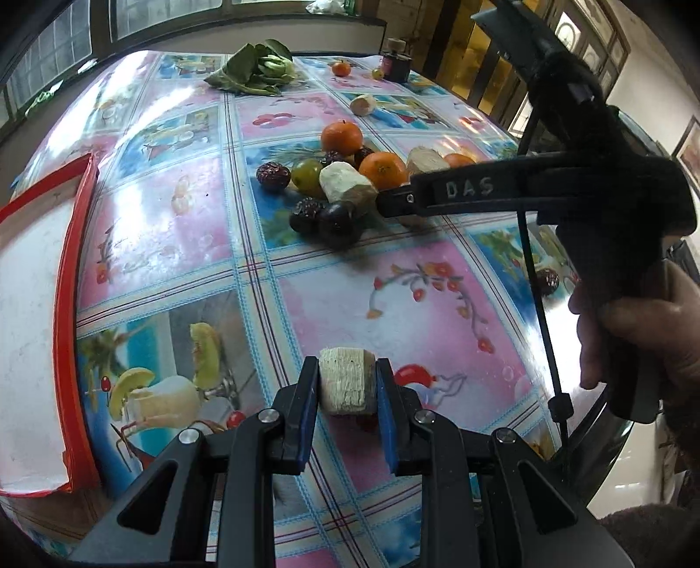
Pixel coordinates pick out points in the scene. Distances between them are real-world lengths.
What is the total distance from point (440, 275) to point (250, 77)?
1.322 ft

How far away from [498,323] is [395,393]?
109 mm

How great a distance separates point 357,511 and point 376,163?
212 mm

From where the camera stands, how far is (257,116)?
24.4 cm

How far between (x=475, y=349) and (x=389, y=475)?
87 mm

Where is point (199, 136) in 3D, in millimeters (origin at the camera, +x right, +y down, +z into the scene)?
(-155, -167, 215)

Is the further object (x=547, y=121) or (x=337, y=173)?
(x=337, y=173)

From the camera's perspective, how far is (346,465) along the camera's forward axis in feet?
0.35

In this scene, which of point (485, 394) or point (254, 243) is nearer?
point (485, 394)

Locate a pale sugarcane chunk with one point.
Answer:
(346,378)

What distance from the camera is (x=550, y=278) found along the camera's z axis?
0.533 ft

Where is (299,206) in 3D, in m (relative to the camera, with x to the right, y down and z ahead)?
(-0.029, -0.054, 0.157)

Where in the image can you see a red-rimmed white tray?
[70,280]

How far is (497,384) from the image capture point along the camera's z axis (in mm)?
137

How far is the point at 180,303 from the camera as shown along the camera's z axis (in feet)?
0.43

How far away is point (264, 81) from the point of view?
0.996ft

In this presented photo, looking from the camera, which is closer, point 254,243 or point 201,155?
point 254,243

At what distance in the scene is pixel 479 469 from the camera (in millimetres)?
60

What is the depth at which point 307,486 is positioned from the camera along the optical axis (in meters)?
0.10
